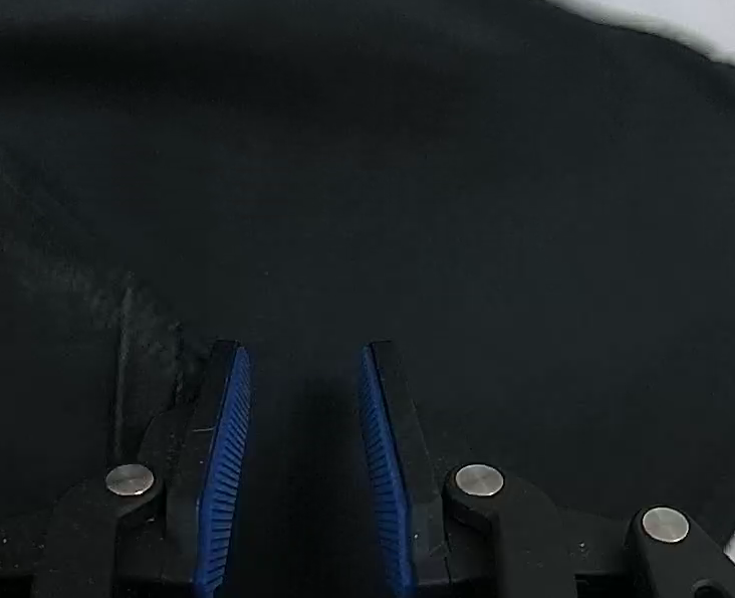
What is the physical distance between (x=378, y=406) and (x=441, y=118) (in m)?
0.128

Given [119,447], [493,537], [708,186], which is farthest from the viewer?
[708,186]

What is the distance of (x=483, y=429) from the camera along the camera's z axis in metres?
0.174

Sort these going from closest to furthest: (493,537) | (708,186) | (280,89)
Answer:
(493,537) < (280,89) < (708,186)

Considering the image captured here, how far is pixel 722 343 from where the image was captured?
0.248 m

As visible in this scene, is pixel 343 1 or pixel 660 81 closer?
pixel 343 1

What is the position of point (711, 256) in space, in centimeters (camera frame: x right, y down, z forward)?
(16.4, -1.5, 26.3)

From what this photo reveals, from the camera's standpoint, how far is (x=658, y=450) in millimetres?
207

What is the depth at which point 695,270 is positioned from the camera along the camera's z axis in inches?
9.95

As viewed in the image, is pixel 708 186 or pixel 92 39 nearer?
pixel 92 39

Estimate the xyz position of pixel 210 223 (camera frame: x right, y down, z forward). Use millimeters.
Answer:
(-40, -19, 153)

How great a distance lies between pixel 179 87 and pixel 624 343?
0.567 ft

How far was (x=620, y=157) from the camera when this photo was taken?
24.8cm

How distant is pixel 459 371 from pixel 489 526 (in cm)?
10.2

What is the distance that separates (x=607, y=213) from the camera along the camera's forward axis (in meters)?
0.232

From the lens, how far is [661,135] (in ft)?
0.893

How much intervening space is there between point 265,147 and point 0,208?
0.074 meters

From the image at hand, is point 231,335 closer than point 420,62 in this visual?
Yes

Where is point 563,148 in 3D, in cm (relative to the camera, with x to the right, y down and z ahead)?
(7.8, -5.7, 23.1)

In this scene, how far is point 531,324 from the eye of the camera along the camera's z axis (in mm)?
196

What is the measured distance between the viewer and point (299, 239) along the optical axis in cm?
16.3

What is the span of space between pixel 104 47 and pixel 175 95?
0.024 metres

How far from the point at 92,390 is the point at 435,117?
138 millimetres
